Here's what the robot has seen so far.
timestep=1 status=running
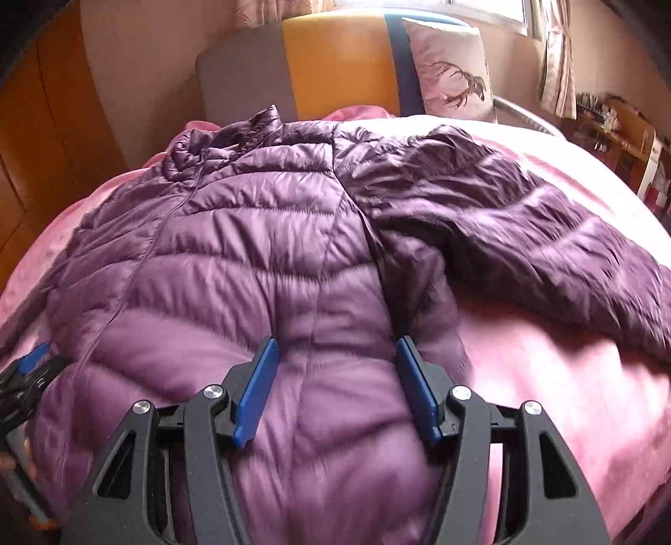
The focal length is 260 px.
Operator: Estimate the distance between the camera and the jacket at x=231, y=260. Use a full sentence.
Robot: The camera is separated from the jacket at x=231, y=260 by 17.3 centimeters.
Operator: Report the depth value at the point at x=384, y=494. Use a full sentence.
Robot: Measured from the camera, the point at x=384, y=494 is 7.3 centimeters away.
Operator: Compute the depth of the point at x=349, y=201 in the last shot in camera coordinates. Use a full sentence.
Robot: The camera depth at the point at x=349, y=201 in the last shot is 20.2 centimeters.
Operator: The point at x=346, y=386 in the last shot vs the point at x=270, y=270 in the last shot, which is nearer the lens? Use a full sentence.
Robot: Of the point at x=346, y=386 in the last shot and the point at x=270, y=270 in the last shot, the camera is closer to the point at x=346, y=386 in the last shot.
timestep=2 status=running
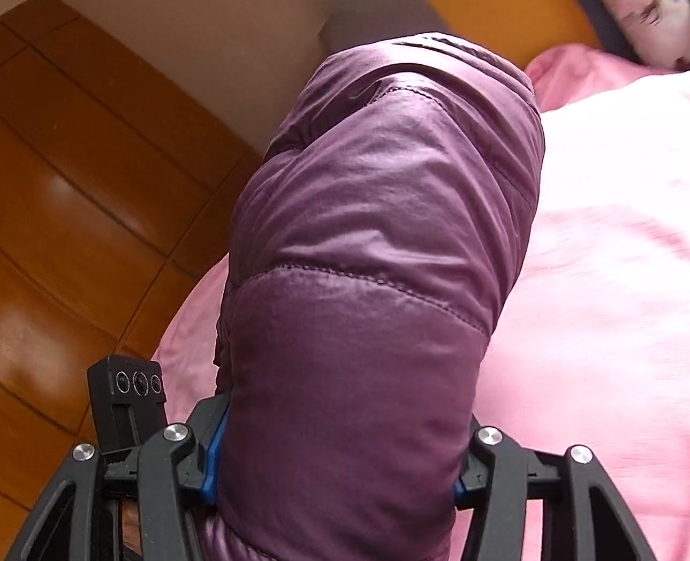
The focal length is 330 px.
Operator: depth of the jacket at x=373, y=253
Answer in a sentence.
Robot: The distance from the camera to the jacket at x=373, y=253 comes out to 7.9 centimeters.
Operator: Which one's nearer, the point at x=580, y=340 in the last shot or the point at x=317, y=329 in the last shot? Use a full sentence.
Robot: In the depth comparison of the point at x=580, y=340 in the last shot and the point at x=317, y=329 in the last shot, the closer one is the point at x=317, y=329 in the last shot.
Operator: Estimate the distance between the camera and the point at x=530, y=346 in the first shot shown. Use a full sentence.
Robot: The estimated depth of the point at x=530, y=346 in the first shot shown from the camera is 11.4 centimeters.
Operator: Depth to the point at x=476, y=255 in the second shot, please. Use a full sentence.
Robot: The distance from the camera to the point at x=476, y=255 in the second shot comes out to 8.6 centimeters.
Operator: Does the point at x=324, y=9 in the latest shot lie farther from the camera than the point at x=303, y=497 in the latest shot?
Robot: yes
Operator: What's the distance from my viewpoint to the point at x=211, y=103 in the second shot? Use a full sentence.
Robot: The point at x=211, y=103 in the second shot appears at a camera distance of 145.3 centimeters.
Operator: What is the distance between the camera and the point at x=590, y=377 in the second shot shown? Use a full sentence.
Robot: From where the picture was taken, the point at x=590, y=377 in the second shot shown is about 14.9 centimeters away.
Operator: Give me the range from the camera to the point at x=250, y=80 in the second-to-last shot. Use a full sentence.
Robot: Looking through the camera, the point at x=250, y=80 in the second-to-last shot is about 72.7 centimeters away.
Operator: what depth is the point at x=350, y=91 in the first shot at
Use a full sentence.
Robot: Looking through the camera, the point at x=350, y=91 in the first shot is about 76.7 centimeters away.
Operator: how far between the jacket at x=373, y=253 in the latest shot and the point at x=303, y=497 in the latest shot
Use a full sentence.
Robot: The point at x=303, y=497 in the latest shot lies at a distance from the jacket at x=373, y=253 in the latest shot of about 6.1 centimeters.
